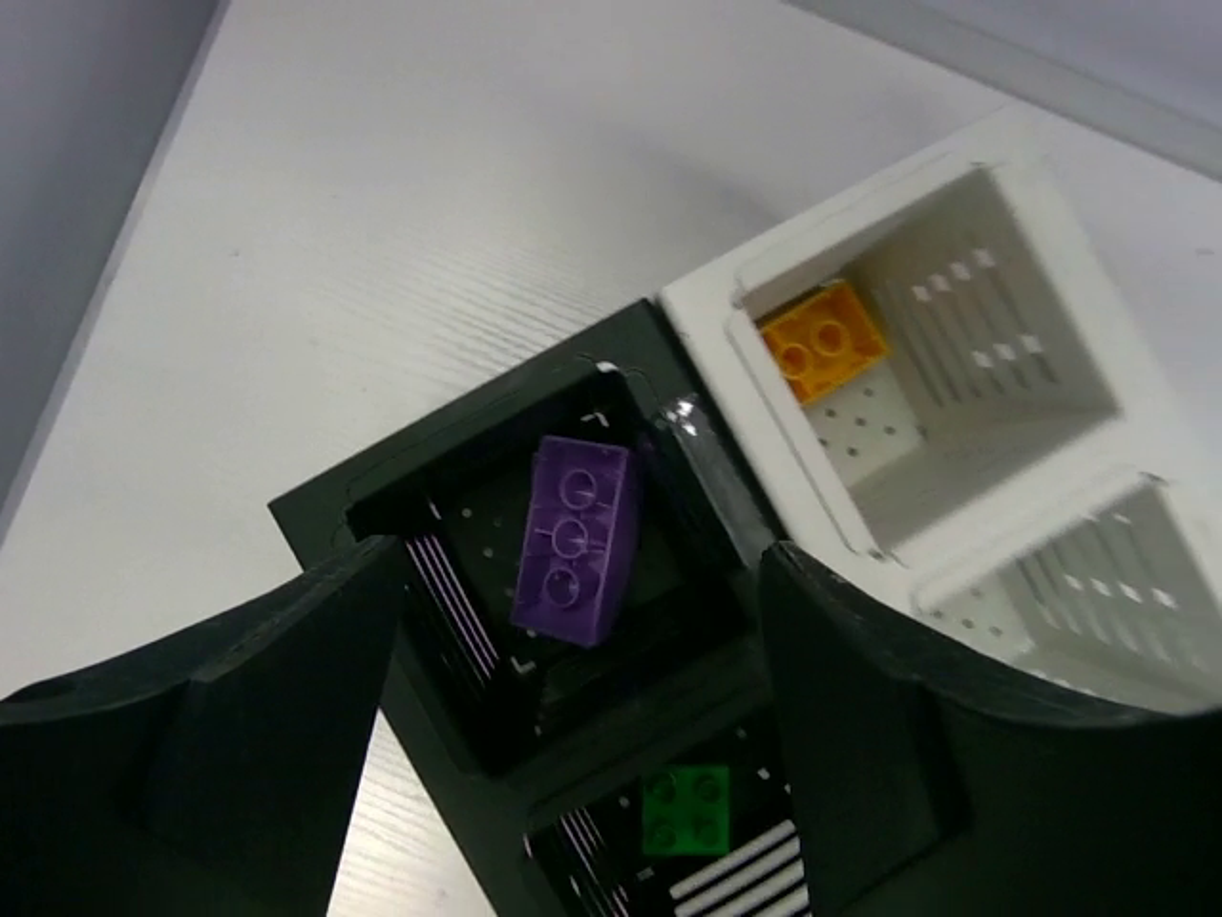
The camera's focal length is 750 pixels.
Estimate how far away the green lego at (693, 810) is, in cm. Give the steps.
True size ≈ 3.1 cm
Edges: (642, 810), (730, 810)
Size in the image = 730 - 642 = 88 px
Distance = focal length · true size / size in the image = 750 · 3.1 / 88 = 26.4 cm
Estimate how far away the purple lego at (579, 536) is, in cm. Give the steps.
True size ≈ 6.7 cm
Edges: (565, 642), (593, 441)
Size in the image = √((593 - 565)² + (642 - 441)²) = 203 px
Distance = focal length · true size / size in the image = 750 · 6.7 / 203 = 24.8 cm
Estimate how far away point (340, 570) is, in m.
0.12
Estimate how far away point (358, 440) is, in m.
0.31
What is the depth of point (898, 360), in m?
0.28
